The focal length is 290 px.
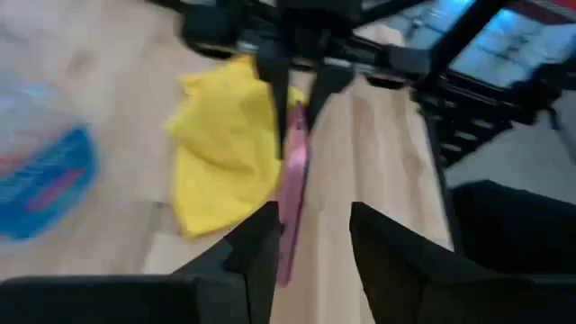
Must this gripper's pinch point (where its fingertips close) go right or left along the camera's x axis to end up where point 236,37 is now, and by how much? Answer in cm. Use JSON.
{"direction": "left", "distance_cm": 5.1}

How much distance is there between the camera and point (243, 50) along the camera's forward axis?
22.1 centimetres

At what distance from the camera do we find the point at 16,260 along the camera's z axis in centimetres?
24.5

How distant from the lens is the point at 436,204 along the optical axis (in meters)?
0.408

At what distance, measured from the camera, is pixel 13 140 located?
17.1cm

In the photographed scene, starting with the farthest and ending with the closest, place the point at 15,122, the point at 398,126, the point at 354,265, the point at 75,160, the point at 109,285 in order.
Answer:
the point at 398,126, the point at 354,265, the point at 75,160, the point at 15,122, the point at 109,285

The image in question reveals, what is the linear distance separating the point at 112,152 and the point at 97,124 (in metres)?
0.041

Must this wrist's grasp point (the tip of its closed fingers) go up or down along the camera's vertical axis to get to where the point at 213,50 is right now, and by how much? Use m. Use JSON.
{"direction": "up", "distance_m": 0.106}

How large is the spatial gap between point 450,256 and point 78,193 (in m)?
0.291

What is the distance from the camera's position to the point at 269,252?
0.082 meters

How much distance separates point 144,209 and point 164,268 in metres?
0.064

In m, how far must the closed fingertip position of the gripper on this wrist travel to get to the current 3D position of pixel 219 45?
0.163

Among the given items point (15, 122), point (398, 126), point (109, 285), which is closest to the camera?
point (109, 285)

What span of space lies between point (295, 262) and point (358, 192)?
12.8 centimetres

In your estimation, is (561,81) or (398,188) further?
(561,81)

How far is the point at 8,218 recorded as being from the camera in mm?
204

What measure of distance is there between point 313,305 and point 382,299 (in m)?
0.245

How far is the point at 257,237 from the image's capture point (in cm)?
7.5

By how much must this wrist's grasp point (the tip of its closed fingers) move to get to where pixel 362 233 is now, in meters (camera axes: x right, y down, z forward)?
(0.012, 0.002, -0.018)

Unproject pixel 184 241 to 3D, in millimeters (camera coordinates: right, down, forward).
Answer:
(-106, 77, 292)

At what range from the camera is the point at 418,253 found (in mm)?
66

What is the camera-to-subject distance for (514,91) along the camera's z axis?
59.2 cm

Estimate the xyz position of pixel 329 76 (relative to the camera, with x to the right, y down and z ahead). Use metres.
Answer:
(0.030, -0.068, 0.224)

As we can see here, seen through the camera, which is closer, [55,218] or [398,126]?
[55,218]

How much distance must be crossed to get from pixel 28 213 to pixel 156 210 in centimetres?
10.2

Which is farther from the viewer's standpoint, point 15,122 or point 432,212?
point 432,212

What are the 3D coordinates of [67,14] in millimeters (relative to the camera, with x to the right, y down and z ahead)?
(-301, -203, 390)
